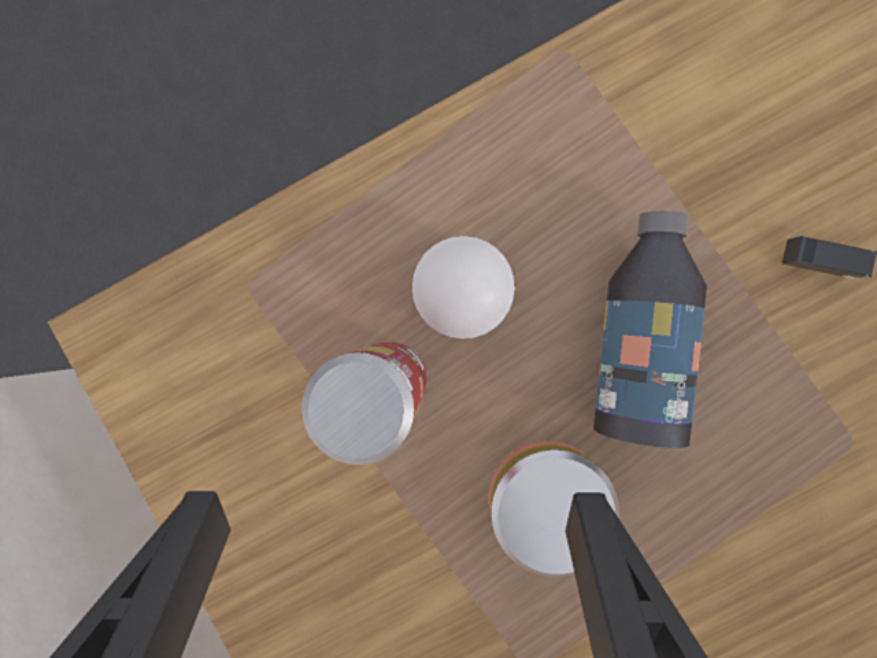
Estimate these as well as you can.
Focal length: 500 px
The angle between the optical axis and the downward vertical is 2°.
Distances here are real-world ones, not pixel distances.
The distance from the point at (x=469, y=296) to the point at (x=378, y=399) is 10 centimetres.
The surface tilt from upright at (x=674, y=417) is 73°.
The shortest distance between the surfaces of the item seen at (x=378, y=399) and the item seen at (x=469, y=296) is 2 centimetres.
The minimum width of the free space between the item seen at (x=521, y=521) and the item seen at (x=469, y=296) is 9 centimetres.
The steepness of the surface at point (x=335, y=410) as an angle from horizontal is 0°.
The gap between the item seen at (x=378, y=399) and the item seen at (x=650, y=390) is 12 centimetres.
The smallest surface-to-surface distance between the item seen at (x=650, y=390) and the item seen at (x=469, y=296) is 6 centimetres.
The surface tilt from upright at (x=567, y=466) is 88°.
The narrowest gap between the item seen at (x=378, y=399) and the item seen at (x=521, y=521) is 7 centimetres.
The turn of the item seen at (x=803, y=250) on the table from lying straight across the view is 12°.
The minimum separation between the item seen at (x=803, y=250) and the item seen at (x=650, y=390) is 7 centimetres.
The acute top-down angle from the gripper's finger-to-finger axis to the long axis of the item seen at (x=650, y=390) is 84°.
